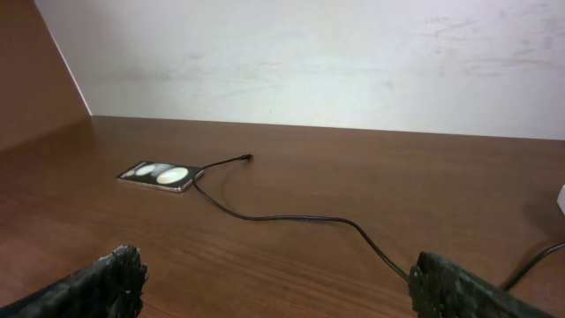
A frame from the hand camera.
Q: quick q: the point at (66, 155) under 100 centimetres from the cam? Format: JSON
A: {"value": true}
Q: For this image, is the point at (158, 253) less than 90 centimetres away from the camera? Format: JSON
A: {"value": true}
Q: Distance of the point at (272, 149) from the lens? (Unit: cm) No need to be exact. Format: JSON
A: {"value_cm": 59}
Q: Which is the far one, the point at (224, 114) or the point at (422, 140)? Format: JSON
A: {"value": "point at (224, 114)"}
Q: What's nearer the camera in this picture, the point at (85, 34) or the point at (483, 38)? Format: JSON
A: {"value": "point at (483, 38)"}
